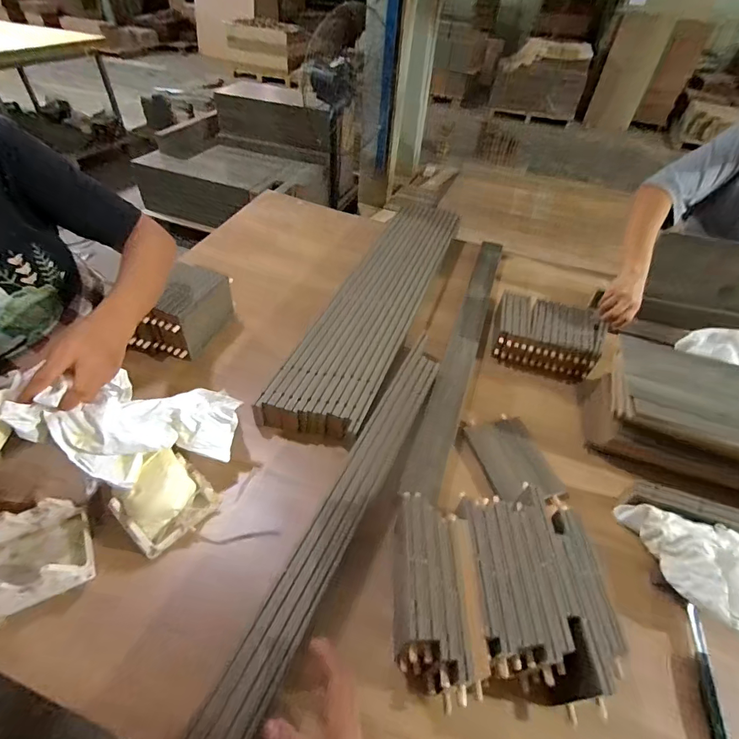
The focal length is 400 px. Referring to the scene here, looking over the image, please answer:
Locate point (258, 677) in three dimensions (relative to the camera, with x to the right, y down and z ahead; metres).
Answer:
(-0.114, 0.317, 0.408)

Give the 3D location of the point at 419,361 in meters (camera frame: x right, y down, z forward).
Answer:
(0.095, -0.015, 0.757)

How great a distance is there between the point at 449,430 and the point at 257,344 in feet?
1.464

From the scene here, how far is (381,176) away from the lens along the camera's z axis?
2.436 metres

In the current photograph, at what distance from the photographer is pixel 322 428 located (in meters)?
0.670

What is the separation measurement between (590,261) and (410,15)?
1.557m

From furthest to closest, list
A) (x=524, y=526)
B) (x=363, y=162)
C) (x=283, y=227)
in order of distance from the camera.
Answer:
(x=363, y=162), (x=283, y=227), (x=524, y=526)

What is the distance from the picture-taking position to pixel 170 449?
565 mm

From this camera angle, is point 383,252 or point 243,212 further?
point 243,212

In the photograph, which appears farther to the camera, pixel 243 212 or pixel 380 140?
pixel 380 140

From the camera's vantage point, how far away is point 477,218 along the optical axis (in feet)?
8.275

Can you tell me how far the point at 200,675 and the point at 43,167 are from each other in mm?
795

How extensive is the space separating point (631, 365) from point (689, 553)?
357mm

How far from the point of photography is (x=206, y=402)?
61.0 centimetres

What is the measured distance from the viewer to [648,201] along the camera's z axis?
83.6 centimetres

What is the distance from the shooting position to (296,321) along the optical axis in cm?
90.2

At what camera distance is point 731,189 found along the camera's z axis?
92.2 cm

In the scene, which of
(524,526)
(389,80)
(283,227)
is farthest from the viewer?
(389,80)

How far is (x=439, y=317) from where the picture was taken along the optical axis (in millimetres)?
945

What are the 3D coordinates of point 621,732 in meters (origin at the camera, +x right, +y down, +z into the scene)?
(0.281, 0.406, 0.443)

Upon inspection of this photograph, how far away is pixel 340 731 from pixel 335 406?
1.345 ft

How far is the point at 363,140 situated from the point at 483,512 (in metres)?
2.414

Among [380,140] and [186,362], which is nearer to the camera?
[186,362]
